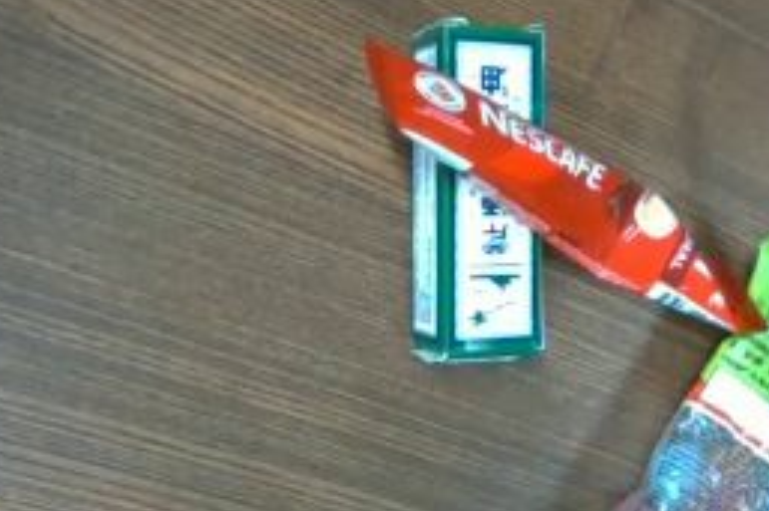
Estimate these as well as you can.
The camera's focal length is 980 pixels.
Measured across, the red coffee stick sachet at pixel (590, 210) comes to 2.6 cm.
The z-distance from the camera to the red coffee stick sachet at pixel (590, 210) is 28.3 cm.
